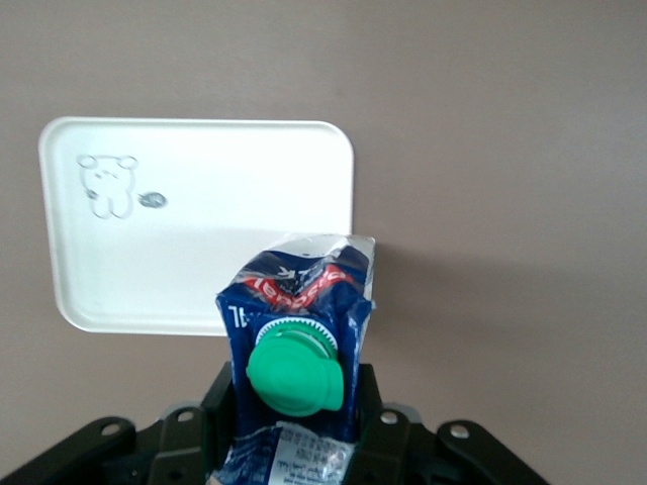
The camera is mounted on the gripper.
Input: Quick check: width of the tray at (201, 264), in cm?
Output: 22.7 cm
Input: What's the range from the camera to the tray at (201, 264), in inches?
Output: 16.4 in
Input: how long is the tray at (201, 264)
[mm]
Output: 322 mm
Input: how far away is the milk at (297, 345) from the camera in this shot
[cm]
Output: 12.5 cm
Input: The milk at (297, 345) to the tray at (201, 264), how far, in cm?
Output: 31.7 cm
